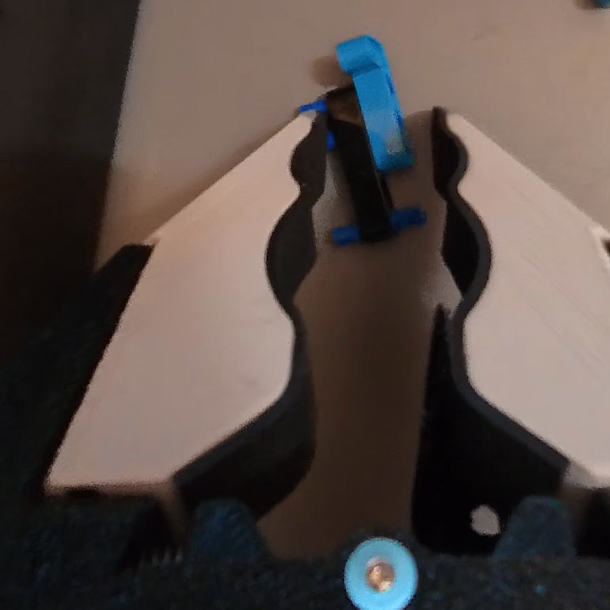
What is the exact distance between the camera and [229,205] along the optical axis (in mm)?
103

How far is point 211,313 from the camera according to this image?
8.6 centimetres

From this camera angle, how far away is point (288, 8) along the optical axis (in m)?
0.15

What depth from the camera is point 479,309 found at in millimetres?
82
